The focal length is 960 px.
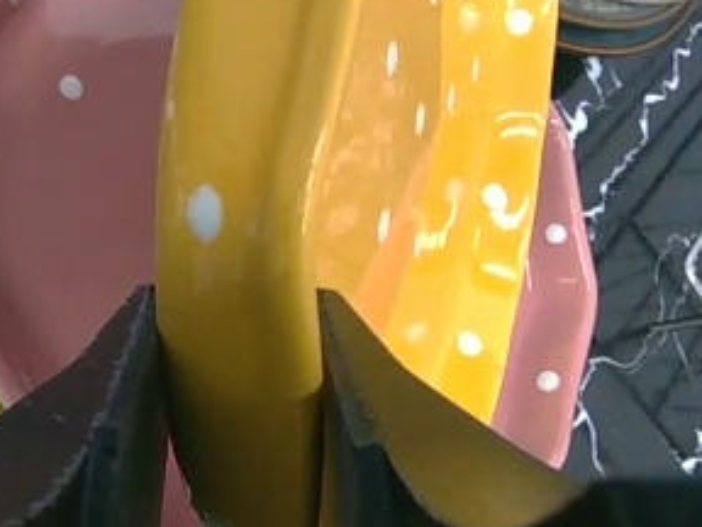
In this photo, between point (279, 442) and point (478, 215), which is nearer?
point (279, 442)

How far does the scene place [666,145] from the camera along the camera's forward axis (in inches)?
15.86

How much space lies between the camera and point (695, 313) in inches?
14.99

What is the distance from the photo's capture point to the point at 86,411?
0.094 m

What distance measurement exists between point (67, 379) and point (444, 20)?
0.138m

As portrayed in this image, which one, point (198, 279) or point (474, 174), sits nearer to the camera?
point (198, 279)

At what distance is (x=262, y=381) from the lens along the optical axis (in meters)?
0.112

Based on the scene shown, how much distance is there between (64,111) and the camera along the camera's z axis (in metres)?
0.213

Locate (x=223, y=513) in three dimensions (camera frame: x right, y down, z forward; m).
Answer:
(-0.016, 0.030, 0.118)

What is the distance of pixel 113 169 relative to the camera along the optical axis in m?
0.219

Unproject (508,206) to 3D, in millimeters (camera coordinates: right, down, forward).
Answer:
(37, -14, 232)

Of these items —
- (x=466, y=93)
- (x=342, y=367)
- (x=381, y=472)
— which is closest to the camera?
(x=381, y=472)

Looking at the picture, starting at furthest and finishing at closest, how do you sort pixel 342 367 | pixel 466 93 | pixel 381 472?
pixel 466 93 > pixel 342 367 > pixel 381 472

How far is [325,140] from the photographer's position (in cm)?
11.0

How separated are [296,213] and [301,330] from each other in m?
0.014

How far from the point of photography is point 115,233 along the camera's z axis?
21.6 cm

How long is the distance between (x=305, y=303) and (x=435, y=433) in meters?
0.026

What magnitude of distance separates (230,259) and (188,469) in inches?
1.15

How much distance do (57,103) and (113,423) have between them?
0.454 feet

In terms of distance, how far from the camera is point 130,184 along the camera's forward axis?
0.725 ft

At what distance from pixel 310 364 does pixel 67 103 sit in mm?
127

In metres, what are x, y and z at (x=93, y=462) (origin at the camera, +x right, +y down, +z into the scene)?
(-0.023, 0.017, 0.083)

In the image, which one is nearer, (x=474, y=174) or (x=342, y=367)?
(x=342, y=367)
